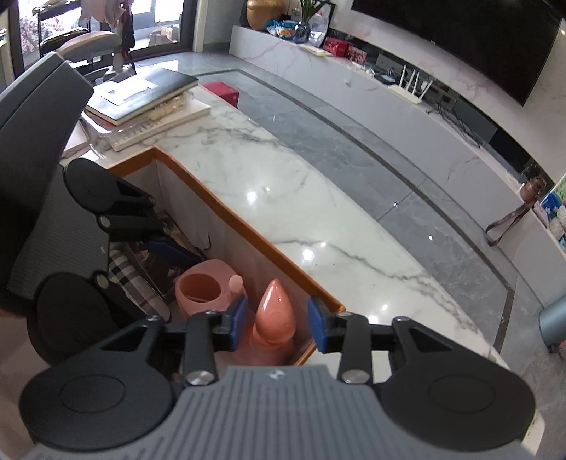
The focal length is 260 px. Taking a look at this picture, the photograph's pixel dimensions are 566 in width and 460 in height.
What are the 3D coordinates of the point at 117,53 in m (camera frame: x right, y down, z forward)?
(-0.984, -1.114, 1.079)

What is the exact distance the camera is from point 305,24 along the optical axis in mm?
1404

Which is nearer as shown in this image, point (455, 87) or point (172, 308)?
point (172, 308)

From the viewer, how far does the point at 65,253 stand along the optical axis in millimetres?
101

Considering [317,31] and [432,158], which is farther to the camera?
[317,31]

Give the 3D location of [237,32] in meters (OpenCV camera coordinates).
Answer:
(-0.355, -1.732, 1.726)

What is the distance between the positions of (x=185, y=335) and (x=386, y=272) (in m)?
0.296

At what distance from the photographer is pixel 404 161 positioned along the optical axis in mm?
1284

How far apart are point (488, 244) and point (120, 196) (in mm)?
1472

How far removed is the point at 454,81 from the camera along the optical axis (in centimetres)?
103.3

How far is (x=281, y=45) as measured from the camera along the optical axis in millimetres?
1514

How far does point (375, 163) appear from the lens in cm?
120.4

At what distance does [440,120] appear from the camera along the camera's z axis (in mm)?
1094

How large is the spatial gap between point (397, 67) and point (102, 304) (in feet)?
5.666

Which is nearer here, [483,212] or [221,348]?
[221,348]

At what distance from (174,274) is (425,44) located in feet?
5.421

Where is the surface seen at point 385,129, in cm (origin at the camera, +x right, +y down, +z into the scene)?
(59.2, -60.7, 131.6)

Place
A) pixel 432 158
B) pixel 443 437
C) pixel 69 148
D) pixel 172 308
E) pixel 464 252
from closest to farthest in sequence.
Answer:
pixel 443 437
pixel 172 308
pixel 69 148
pixel 464 252
pixel 432 158

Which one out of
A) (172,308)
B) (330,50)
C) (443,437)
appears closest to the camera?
(443,437)

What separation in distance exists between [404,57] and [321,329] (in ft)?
5.583

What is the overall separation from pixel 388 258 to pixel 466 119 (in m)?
1.396

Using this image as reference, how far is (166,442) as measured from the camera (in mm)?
34

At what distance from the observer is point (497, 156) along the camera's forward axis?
1058 millimetres
